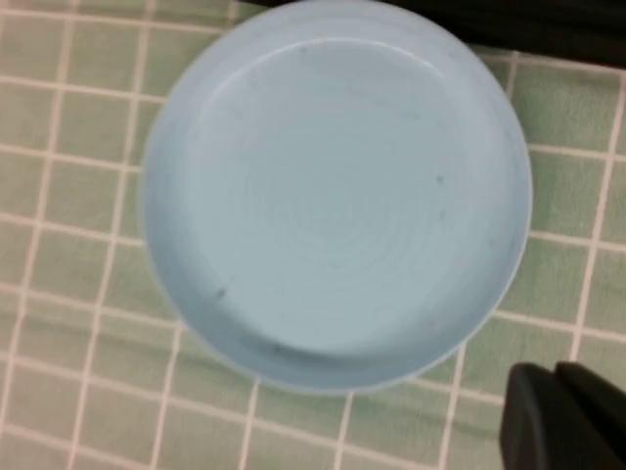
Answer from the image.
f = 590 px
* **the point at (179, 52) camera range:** 34.7 centimeters
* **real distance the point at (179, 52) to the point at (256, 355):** 18.1 centimeters
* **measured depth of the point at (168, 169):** 34.4 centimeters
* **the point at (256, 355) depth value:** 32.5 centimeters
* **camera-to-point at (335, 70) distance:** 32.3 centimeters
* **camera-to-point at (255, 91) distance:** 33.3 centimeters
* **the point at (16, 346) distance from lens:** 37.0 centimeters
